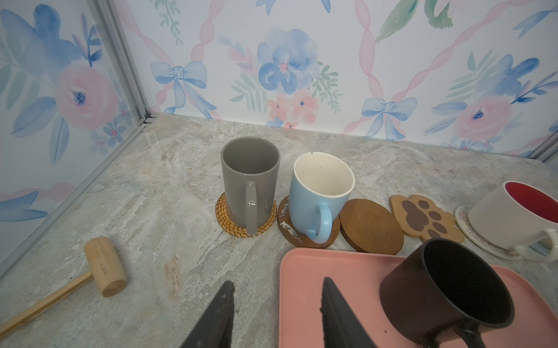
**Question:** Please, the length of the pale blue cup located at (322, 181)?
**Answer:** 4.7 in

